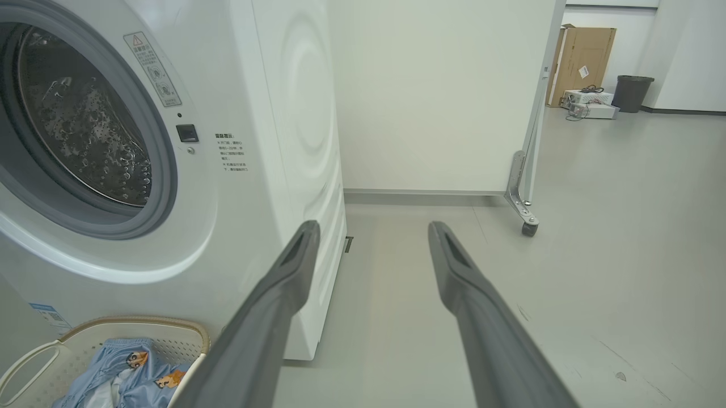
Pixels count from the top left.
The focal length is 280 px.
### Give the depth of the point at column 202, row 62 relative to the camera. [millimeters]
271 mm

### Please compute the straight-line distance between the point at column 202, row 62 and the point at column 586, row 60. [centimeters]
326.2 cm

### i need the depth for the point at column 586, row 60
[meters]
2.358 m

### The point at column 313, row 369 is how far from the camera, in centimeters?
53.8 cm

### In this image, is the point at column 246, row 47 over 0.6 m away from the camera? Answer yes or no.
no

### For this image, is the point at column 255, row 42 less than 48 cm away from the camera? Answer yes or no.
yes

